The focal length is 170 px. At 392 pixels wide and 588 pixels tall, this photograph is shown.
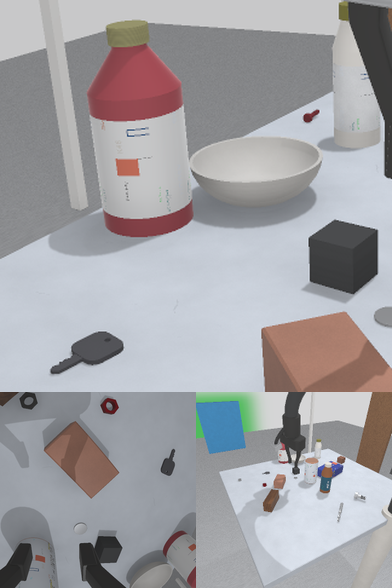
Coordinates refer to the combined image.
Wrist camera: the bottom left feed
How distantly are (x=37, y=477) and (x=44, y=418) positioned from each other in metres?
0.075

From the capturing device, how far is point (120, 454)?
0.227 meters

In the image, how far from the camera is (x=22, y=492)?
20.4 centimetres

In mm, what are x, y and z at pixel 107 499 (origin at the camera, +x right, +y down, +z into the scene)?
(14, 14, 244)

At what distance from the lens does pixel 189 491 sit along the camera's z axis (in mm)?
293

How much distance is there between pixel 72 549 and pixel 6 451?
7.13 inches

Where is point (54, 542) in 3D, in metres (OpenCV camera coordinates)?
(-0.067, 0.082, 0.243)

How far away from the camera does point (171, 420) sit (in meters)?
0.234

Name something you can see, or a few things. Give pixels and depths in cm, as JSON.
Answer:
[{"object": "key", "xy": [168, 465], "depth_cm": 25.3}, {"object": "can", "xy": [40, 565], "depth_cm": 17.8}, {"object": "block", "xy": [107, 549], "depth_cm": 23.7}, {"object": "nut", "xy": [26, 396], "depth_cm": 15.9}, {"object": "coin", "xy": [80, 528], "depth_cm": 24.5}]

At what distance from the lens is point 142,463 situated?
242mm

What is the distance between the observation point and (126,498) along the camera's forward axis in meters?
0.253

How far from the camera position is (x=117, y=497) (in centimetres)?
24.7

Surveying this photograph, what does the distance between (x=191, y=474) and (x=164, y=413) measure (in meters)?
0.125

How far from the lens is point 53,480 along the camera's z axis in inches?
8.31
